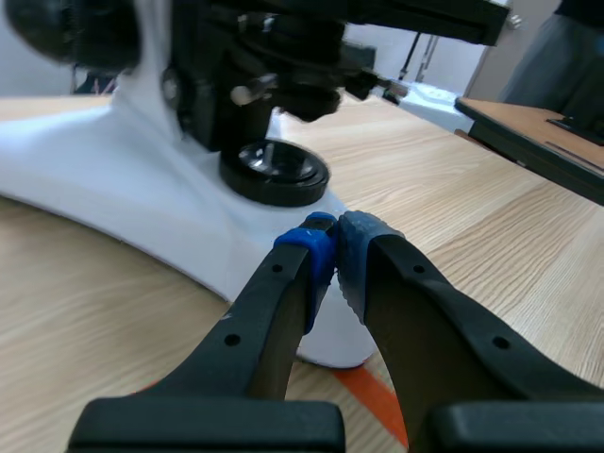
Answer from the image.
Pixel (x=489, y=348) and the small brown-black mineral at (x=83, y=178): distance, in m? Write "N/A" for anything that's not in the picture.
N/A

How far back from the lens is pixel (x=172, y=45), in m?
0.203 m

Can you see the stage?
yes

